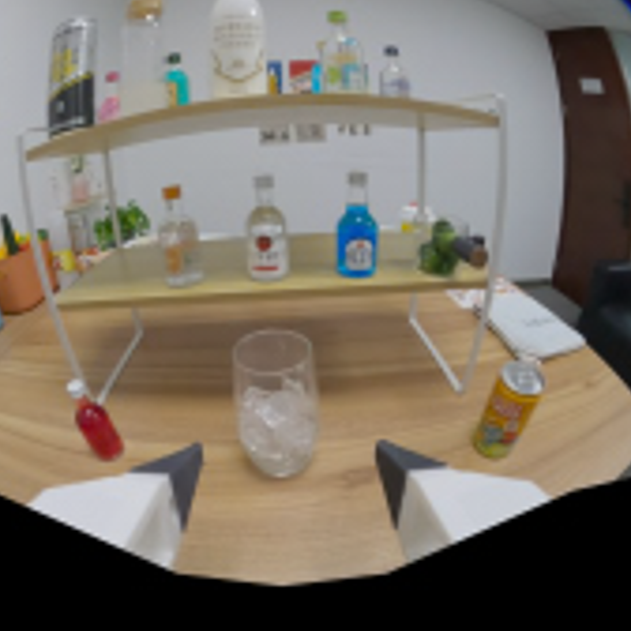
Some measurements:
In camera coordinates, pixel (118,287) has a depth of 12.0 in.
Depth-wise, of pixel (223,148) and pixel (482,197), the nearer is pixel (223,148).
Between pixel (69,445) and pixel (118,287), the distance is 8.1 in.
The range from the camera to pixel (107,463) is 10.9 in.
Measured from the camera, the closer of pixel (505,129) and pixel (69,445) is pixel (505,129).
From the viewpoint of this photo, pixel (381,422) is 14.1 in away.
